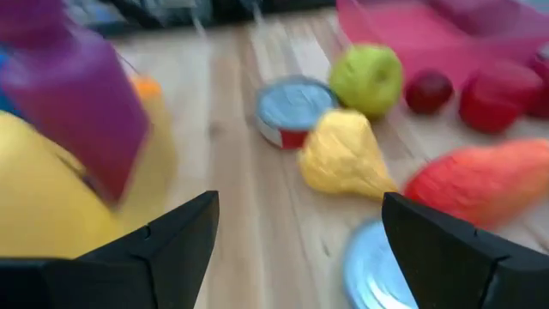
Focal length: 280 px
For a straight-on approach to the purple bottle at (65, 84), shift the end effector 13.8 cm to the left and 3.7 cm up.
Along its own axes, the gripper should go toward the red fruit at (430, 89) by 15.0 cm to the right and 1.9 cm up.
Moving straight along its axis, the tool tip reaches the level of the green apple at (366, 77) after 17.9 cm.
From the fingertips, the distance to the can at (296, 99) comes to 20.5 cm.
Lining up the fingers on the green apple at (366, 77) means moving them 7.7 cm to the right and 3.2 cm up.
